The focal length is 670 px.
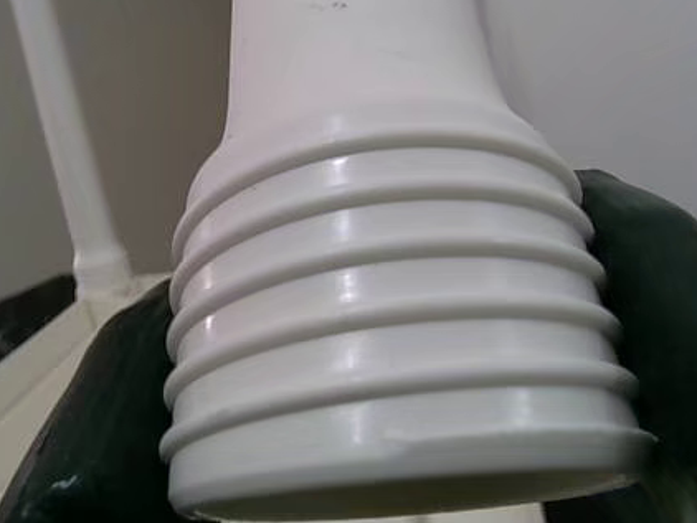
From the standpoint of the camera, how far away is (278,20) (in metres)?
0.079

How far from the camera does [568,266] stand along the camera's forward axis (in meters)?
0.067

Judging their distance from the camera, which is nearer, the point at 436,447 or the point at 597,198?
the point at 436,447

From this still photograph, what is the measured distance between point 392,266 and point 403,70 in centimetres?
2.6

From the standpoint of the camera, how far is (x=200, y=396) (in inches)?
2.54

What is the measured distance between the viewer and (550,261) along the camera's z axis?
0.065 meters

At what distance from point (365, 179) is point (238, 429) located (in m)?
0.025

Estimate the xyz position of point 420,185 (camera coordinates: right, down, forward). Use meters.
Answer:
(0.007, -0.007, 0.061)

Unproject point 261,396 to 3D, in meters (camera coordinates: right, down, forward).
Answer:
(-0.008, 0.012, 0.059)

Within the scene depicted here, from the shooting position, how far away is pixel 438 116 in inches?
2.53

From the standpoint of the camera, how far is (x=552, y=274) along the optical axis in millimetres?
66

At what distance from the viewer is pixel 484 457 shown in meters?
0.056

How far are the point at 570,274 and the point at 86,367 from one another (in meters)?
0.052

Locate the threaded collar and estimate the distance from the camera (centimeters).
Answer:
(388, 309), 5.8 centimeters

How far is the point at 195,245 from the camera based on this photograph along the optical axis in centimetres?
6.9
